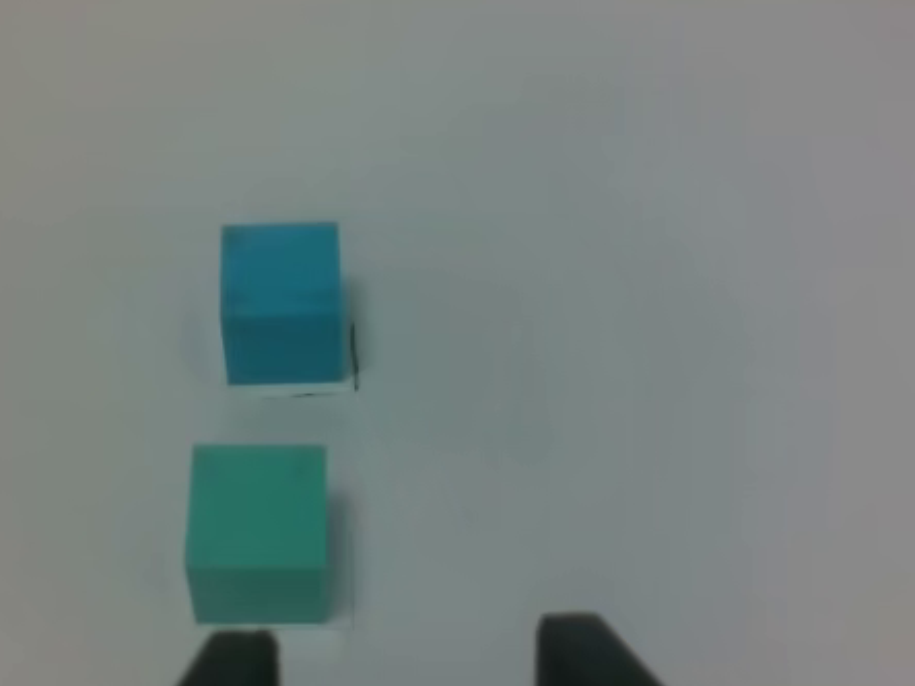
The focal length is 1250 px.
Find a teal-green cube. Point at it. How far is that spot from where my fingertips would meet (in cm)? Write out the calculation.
Where the fingertips would meet: at (380, 680), depth ≈ 12.0 cm
Teal-green cube: at (256, 536), depth ≈ 36.0 cm
Forward = object depth − fingertip depth = 36.0 − 12.0 = 24.0 cm
Right of the fingertips ≈ -3.1 cm
Down from the fingertips ≈ 1.8 cm
Total distance = √(forward² + right² + down²) = √(24.0² + (-3.1)² + 1.8²) = 24.3 cm
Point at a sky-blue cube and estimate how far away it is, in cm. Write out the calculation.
Position in the image: (283, 305)
Edge pixels: (283, 225), (283, 384)
Apparent span = 384 − 225 = 159 px
Actual span ≈ 5.5 cm
Distance from the camera = focal length × actual span ÷ apparent span = 1250 × 5.5 ÷ 159 = 43.2 cm
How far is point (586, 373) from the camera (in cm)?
44.7
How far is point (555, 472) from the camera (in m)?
0.421
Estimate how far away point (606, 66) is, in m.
0.553
